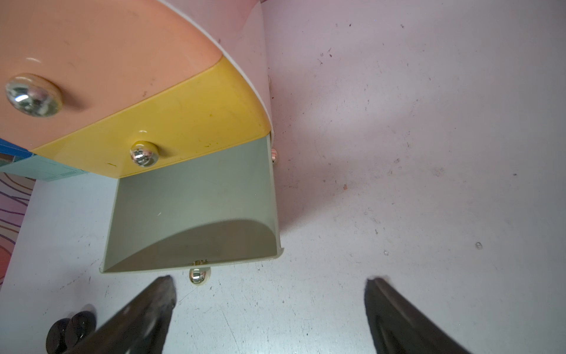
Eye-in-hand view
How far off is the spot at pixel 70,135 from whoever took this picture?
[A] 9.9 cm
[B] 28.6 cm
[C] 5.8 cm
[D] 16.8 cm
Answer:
D
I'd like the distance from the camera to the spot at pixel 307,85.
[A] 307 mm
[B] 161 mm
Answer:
A
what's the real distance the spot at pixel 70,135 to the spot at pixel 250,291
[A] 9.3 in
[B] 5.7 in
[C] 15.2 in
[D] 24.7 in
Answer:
A
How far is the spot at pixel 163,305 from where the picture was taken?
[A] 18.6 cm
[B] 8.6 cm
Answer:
B
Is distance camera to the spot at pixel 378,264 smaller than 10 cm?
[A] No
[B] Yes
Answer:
A
